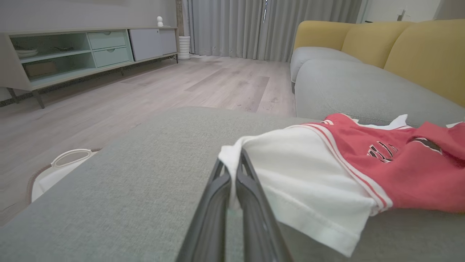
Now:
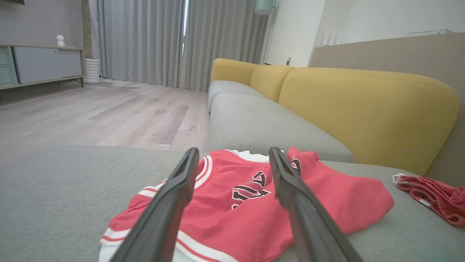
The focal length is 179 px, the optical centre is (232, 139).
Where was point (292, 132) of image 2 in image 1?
[416, 104]
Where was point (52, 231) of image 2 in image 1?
[205, 170]
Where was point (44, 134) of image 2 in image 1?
[155, 102]
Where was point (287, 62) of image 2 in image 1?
[400, 17]
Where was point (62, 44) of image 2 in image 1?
[161, 24]
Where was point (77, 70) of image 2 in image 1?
[173, 47]
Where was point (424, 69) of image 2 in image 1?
out of view
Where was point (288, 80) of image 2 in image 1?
[402, 40]
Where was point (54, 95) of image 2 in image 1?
[158, 71]
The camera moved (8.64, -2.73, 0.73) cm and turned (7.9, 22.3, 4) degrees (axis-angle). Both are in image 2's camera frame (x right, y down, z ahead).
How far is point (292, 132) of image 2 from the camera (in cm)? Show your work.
In image 1: (416, 104)
Lens distortion: too large to triangulate
Estimated depth ≈ 73.7 cm
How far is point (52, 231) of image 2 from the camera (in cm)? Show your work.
In image 1: (205, 170)
Lens distortion: too large to triangulate
Estimated depth ≈ 19.0 cm
